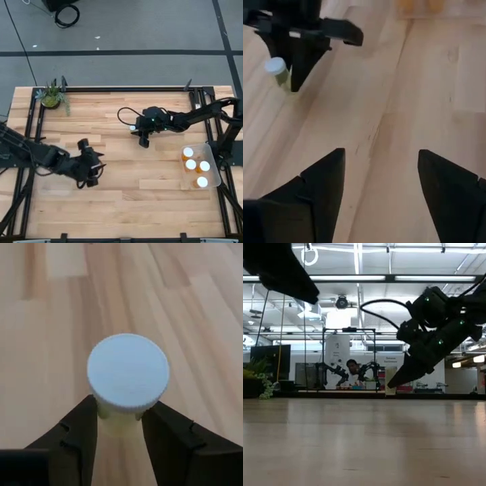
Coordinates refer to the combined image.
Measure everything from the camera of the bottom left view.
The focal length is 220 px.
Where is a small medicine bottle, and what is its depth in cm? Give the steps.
Position in the image: (127, 374)
Edges: (92, 390), (169, 367)
Span in the image = sqrt((169 - 92)^2 + (390 - 367)^2) = 80 px
True span: about 2.5 cm
Depth = focal length * true span / span in the image = 220 * 2.5 / 80 = 6.9 cm
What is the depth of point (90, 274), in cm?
21.8
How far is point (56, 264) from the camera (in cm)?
22.7
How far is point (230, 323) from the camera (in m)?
0.184
